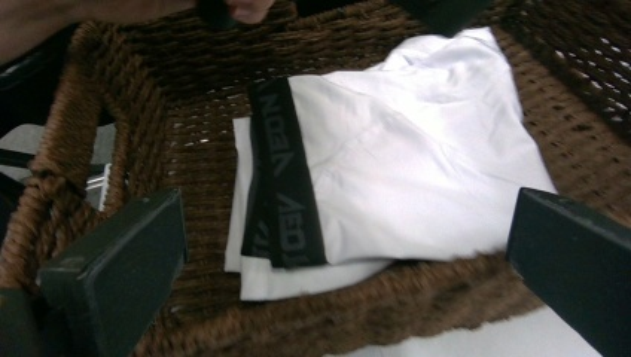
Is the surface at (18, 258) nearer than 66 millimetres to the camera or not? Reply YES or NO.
NO
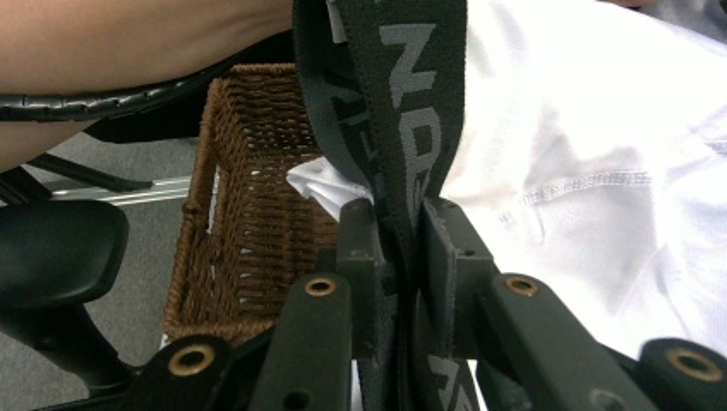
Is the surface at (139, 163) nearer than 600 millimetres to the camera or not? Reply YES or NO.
NO
